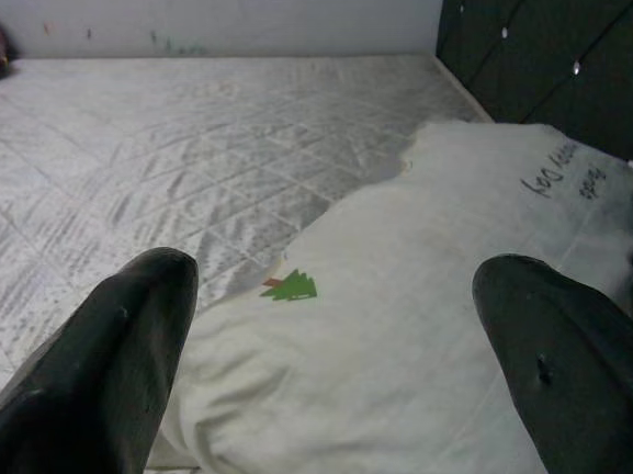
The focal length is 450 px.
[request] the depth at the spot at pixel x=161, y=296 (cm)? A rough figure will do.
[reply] 8 centimeters.
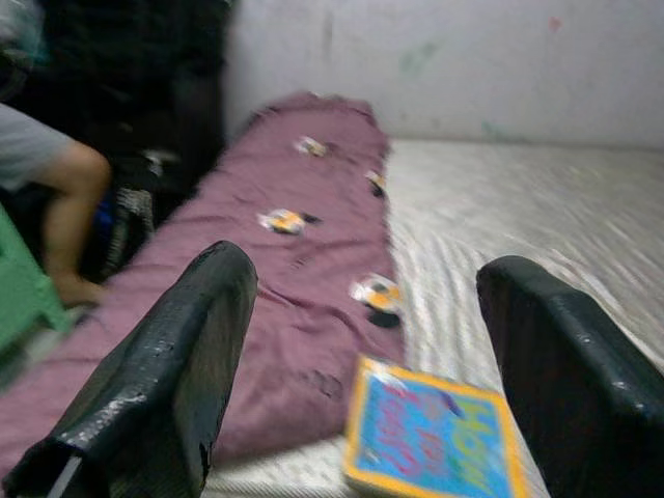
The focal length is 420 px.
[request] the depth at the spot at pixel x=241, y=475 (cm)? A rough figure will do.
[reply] 42 centimeters.
